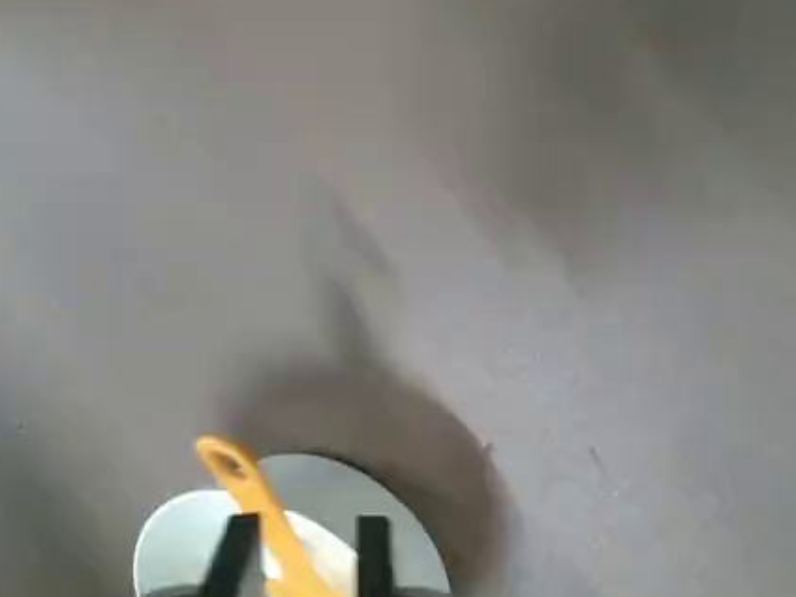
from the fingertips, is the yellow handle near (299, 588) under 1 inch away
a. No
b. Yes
a
